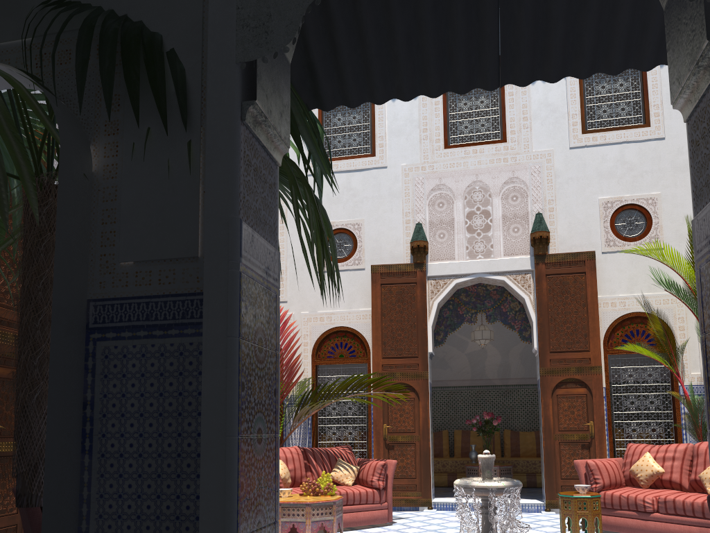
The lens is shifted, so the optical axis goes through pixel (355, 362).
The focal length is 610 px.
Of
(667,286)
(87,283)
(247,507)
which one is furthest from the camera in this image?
(667,286)

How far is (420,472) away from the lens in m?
6.07

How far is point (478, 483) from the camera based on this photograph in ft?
11.5

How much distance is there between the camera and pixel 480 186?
20.7 ft

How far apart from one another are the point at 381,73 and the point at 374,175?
4298mm

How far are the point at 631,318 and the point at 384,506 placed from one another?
302cm

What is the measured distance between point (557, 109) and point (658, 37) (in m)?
4.43

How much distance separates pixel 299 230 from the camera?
1884 mm

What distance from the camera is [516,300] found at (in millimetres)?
6402

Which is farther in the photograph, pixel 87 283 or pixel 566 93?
pixel 566 93

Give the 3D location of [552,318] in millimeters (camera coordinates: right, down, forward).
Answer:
(1937, -428, 5964)

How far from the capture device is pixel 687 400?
498 cm

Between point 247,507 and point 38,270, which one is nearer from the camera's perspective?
point 247,507

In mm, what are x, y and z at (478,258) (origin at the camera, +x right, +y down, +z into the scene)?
(1265, -1068, 6241)

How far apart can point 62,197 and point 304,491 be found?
311 cm

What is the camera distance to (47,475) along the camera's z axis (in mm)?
1648

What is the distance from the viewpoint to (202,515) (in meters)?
1.38

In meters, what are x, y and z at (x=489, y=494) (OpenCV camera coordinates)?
(0.77, 0.75, 3.47)

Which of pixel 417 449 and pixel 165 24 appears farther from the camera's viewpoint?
pixel 417 449

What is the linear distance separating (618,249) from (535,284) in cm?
86

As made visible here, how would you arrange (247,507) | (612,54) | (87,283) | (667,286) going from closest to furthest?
(247,507) < (87,283) < (612,54) < (667,286)

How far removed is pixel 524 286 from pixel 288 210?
2.70m

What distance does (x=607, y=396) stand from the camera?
584 cm
